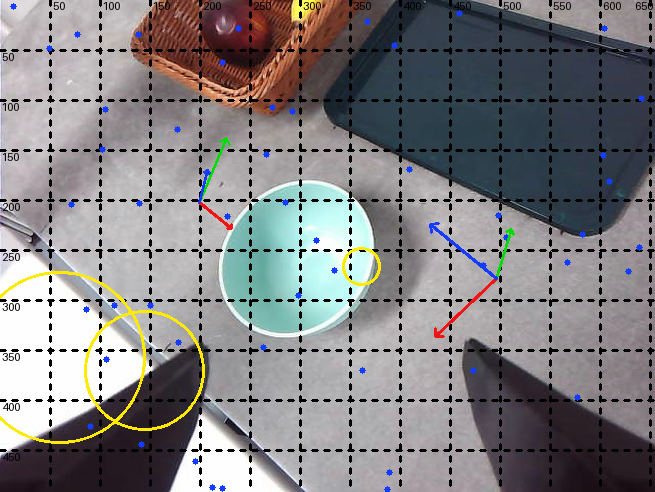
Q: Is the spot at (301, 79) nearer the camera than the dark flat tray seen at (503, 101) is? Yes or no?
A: No.
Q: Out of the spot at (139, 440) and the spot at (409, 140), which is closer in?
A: spot at (139, 440)
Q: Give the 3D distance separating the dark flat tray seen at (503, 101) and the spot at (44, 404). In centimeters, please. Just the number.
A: 47.8
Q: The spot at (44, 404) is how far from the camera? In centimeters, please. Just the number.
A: 41.4
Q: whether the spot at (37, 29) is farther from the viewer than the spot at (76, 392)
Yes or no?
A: Yes.
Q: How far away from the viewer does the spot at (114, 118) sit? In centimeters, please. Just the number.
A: 53.3
